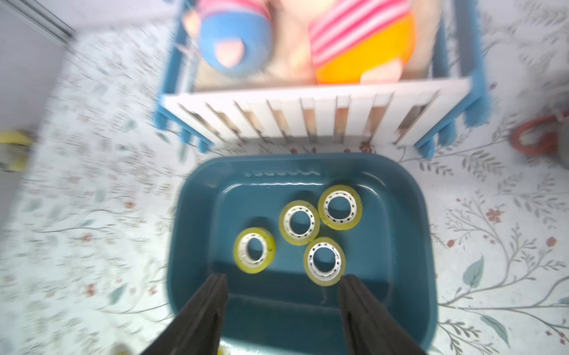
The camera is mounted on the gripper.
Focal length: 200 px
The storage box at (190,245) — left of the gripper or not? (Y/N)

Y

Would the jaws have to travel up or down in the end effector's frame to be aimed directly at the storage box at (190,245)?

down

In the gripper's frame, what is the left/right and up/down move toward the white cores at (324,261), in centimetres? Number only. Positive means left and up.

[-5, -10]

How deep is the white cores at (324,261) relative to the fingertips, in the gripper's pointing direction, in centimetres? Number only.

11

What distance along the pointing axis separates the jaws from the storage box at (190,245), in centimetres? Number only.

11

